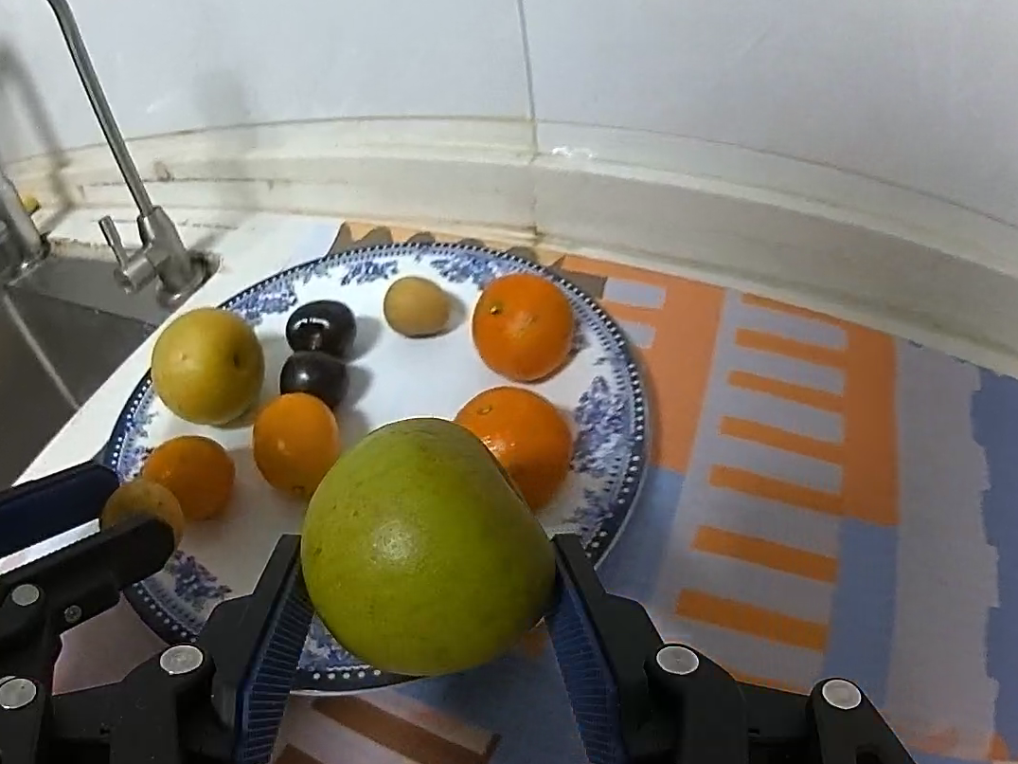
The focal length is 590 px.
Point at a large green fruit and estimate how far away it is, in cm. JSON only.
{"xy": [426, 545], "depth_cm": 9.3}
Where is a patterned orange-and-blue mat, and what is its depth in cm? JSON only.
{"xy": [846, 479], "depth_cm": 17.2}
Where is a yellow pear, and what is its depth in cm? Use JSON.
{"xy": [208, 365], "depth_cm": 21.5}
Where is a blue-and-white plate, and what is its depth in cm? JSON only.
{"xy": [614, 422], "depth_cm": 19.7}
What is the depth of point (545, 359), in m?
0.214
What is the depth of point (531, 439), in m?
0.173
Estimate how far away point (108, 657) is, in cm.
17.3
